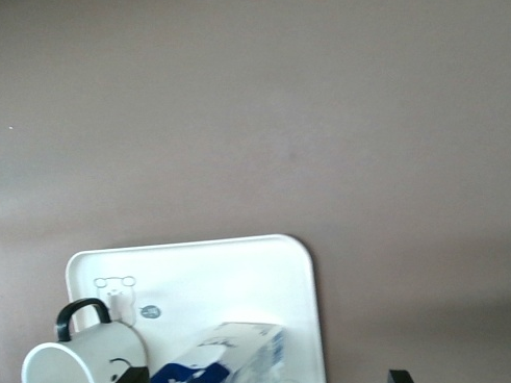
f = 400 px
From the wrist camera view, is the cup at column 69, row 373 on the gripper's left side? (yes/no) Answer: Yes.
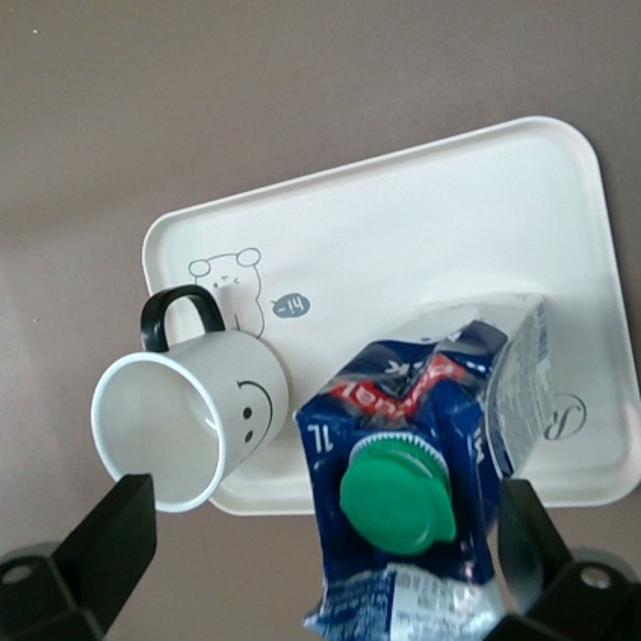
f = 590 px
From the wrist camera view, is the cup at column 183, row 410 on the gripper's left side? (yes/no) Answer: Yes.
